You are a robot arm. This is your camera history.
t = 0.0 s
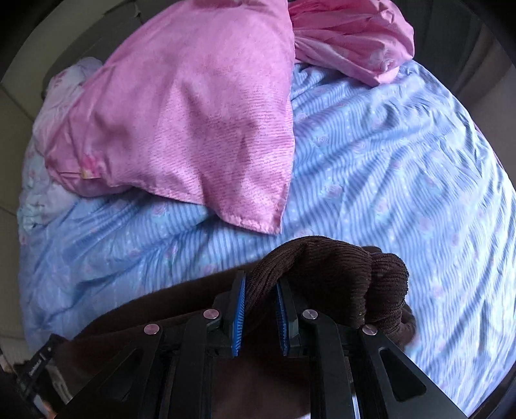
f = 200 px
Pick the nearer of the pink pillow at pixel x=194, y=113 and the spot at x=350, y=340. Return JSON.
{"result": "spot at x=350, y=340"}
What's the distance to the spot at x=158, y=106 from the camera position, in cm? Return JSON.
{"result_cm": 15.1}
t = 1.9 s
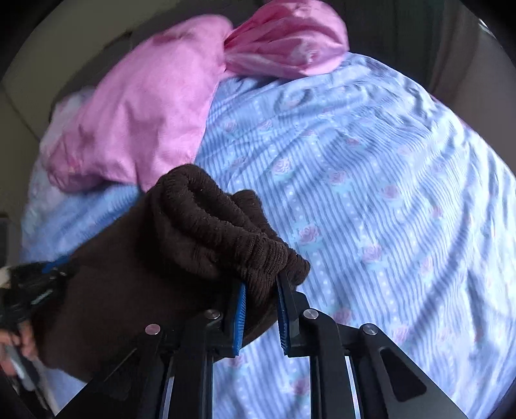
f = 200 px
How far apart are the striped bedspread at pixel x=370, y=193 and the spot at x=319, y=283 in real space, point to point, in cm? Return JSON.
{"result_cm": 10.9}
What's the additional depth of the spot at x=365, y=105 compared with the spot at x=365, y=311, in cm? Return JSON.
{"result_cm": 11.3}
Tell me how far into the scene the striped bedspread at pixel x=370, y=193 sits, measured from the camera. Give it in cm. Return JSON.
{"result_cm": 18.8}
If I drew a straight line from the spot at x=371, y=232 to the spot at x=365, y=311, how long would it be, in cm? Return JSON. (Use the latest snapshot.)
{"result_cm": 7.6}
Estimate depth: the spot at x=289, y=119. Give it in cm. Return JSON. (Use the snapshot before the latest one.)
{"result_cm": 20.0}
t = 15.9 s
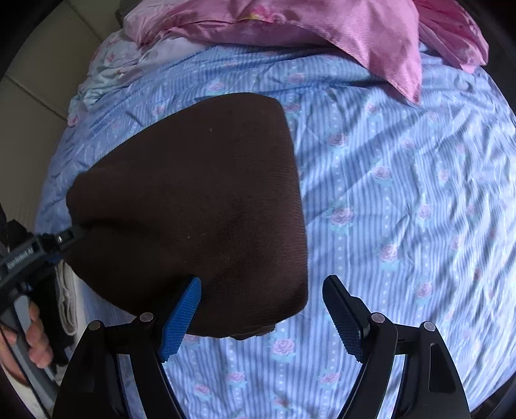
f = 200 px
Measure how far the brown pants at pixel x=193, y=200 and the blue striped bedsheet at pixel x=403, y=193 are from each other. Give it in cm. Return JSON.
{"result_cm": 20.3}
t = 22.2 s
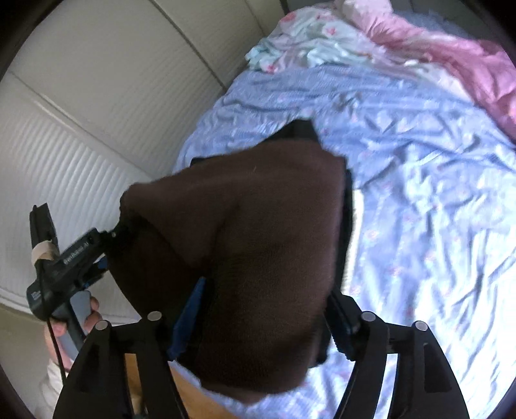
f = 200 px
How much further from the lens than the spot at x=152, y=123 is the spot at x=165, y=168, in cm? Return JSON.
{"result_cm": 16.9}
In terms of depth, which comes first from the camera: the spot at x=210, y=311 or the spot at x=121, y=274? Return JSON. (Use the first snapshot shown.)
{"result": "spot at x=210, y=311"}
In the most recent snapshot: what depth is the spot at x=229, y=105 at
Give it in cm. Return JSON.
{"result_cm": 55.2}
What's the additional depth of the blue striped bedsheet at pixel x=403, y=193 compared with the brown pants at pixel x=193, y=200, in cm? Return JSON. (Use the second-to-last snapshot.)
{"result_cm": 6.5}
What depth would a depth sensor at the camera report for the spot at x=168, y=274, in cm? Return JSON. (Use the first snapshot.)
{"result_cm": 20.3}
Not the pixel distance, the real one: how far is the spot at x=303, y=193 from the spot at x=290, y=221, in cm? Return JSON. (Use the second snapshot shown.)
{"result_cm": 3.5}
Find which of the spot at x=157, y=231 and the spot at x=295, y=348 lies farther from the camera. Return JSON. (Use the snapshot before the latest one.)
{"result": "spot at x=295, y=348"}
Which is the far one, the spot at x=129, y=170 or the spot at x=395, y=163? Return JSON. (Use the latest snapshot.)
{"result": "spot at x=129, y=170"}
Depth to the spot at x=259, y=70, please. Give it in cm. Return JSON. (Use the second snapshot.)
{"result_cm": 32.4}
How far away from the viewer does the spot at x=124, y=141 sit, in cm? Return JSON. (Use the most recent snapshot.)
{"result_cm": 80.1}
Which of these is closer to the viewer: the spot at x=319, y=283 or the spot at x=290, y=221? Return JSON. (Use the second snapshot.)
{"result": "spot at x=319, y=283"}
